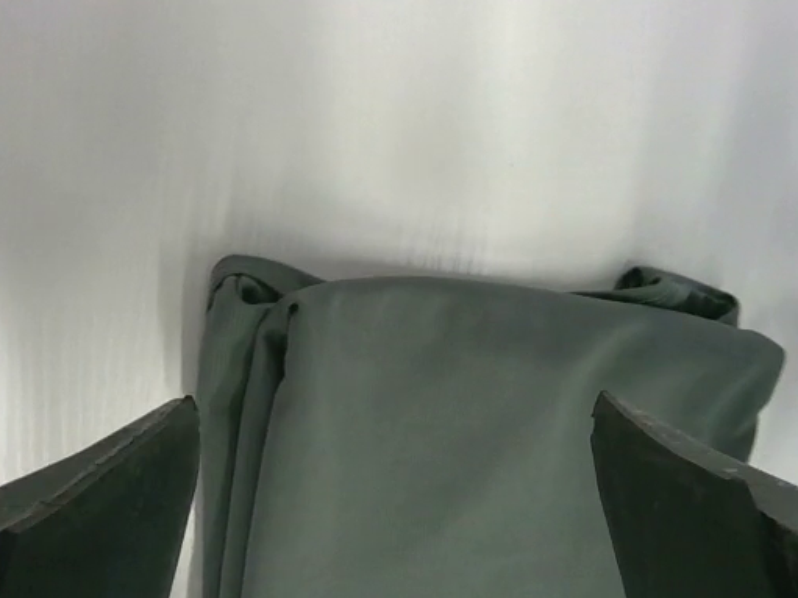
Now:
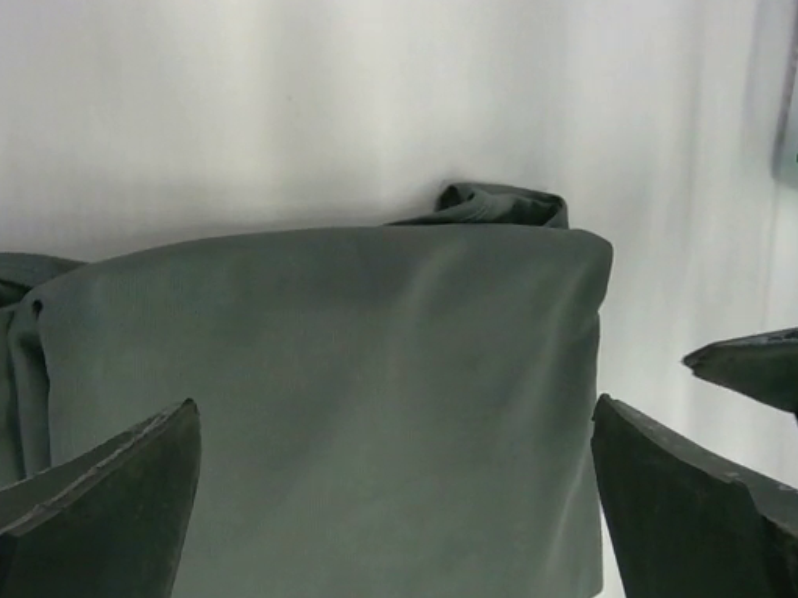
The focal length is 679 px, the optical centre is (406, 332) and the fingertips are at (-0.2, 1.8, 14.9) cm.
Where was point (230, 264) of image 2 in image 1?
[439, 303]
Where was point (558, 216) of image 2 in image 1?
[730, 315]
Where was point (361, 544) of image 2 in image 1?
[493, 591]
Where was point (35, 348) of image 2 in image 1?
[277, 345]
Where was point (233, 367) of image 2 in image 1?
[424, 397]
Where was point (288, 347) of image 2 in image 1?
[472, 389]
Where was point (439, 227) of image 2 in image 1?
[622, 304]
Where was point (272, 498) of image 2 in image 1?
[428, 526]
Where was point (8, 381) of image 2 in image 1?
[243, 369]
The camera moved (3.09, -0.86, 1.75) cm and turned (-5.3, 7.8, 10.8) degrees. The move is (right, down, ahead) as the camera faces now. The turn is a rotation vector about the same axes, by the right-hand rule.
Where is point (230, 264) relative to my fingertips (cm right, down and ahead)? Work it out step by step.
Match in image 1: (439, 303)
Lens distortion: small
With the camera's turn undone = (439, 303) rotated by (5.3, -7.8, -10.8) degrees = (335, 243)
Disparity in x = 335 − 230 = 105 px
Pixels from centre = 335 − 406 = -71 px
Depth = (focal length × move right − pixels from centre × move ahead) / disparity = (679 × 3.09 − (-71) × 1.75) / 105 = (2098.11 − (-124.25)) / 105 = 2222.36 / 105 = 21.2 cm
Right of the camera = (x − centre x) × depth / focal length = (230 − 406) × 21.2 / 679 = -5.5 cm
Down from the camera = (y − centre y) × depth / focal length = (264 − 332) × 21.2 / 679 = -2.1 cm
Offset = (right, down, depth) − fingertips = (-5.5, -2.1, 21.2) − (-0.2, 1.8, 14.9) = (-5.3, -3.9, 6.3) cm
Would the fingertips close on that exact spot? no
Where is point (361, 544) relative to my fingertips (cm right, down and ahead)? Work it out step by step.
Match in image 1: (493, 591)
Lens distortion: small
With the camera's turn undone = (493, 591) rotated by (5.3, -7.8, -10.8) degrees = (439, 508)
Disparity in x = 439 − 361 = 78 px
Pixels from centre = 439 − 406 = 33 px
Depth = (focal length × move right − pixels from centre × move ahead) / disparity = (679 × 3.09 − 33 × 1.75) / 78 = (2098.11 − 57.75) / 78 = 2040.36 / 78 = 26.2 cm
Right of the camera = (x − centre x) × depth / focal length = (361 − 406) × 26.2 / 679 = -1.7 cm
Down from the camera = (y − centre y) × depth / focal length = (544 − 332) × 26.2 / 679 = 8.2 cm
Offset = (right, down, depth) − fingertips = (-1.7, 8.2, 26.2) − (-0.2, 1.8, 14.9) = (-1.5, 6.4, 11.3) cm
Would the fingertips close on that exact spot? no
